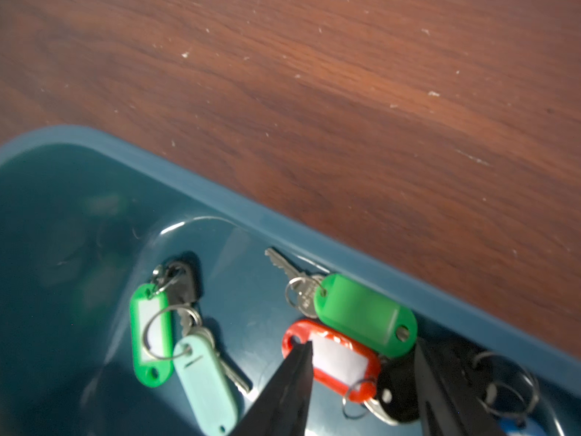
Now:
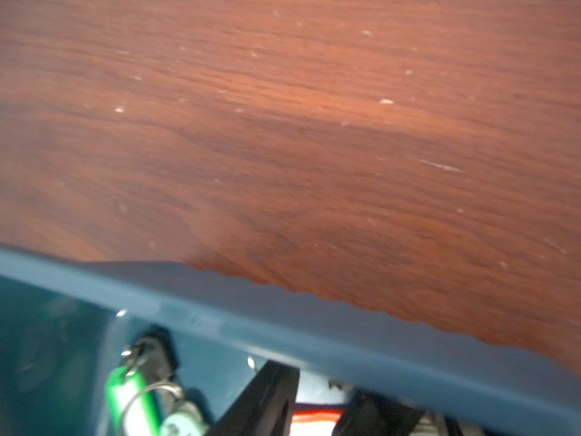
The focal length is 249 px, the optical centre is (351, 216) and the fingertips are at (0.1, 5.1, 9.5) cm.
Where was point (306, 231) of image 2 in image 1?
[342, 194]
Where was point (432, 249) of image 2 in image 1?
[454, 229]
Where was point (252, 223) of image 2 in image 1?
[294, 178]
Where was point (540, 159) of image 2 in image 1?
[560, 168]
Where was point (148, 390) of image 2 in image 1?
[171, 309]
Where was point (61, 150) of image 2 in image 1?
[121, 81]
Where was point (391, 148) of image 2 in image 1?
[431, 134]
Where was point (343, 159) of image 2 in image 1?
[386, 136]
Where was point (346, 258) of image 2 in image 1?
[375, 223]
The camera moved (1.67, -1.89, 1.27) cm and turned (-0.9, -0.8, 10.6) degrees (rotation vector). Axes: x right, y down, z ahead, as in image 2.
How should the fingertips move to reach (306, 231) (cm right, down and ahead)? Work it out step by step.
In image 1: (342, 194)
Lens distortion: small
With the camera's turn undone = (342, 194) rotated by (0.9, 0.8, -10.6) degrees = (341, 192)
Shift in y = 192 - 231 = -39 px
Pixels from centre = 192 - 216 = -24 px
Depth = (focal length * move down - pixels from centre * move ahead) / shift = (249 * (-1.89) - (-24) * 1.27) / (-39) = (-470.61 - (-30.48)) / (-39) = -440.13 / (-39) = 11.3 cm
Right of the camera = (x - centre x) * depth / focal length = (306 - 351) * 11.3 / 249 = -2.0 cm
Down from the camera = (y - centre y) * depth / focal length = (231 - 216) * 11.3 / 249 = 0.7 cm
From the fingertips = (right, down, depth) - fingertips = (-2.0, 0.7, 11.3) - (0.1, 5.1, 9.5) = (-2.1, -4.4, 1.8) cm
Is that point where the fingertips would close? no
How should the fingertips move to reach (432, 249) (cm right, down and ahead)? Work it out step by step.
In image 1: (454, 229)
Lens distortion: small
With the camera's turn undone = (454, 229) rotated by (0.9, 0.8, -10.6) degrees = (458, 206)
Shift in y = 206 - 249 = -43 px
Pixels from centre = 206 - 216 = -10 px
Depth = (focal length * move down - pixels from centre * move ahead) / shift = (249 * (-1.89) - (-10) * 1.27) / (-43) = (-470.61 - (-12.7)) / (-43) = -457.91 / (-43) = 10.6 cm
Right of the camera = (x - centre x) * depth / focal length = (432 - 351) * 10.6 / 249 = 3.4 cm
Down from the camera = (y - centre y) * depth / focal length = (249 - 216) * 10.6 / 249 = 1.4 cm
From the fingertips = (right, down, depth) - fingertips = (3.4, 1.4, 10.6) - (0.1, 5.1, 9.5) = (3.3, -3.7, 1.1) cm
Is that point where the fingertips would close? no
